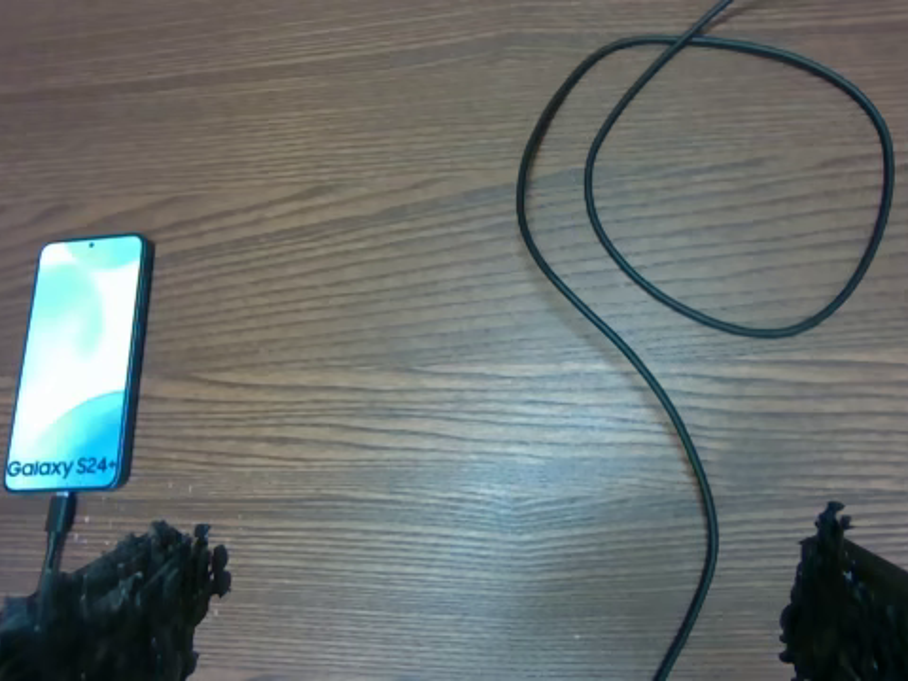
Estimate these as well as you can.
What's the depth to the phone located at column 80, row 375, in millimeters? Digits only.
368
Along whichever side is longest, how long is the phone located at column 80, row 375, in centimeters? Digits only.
15.5
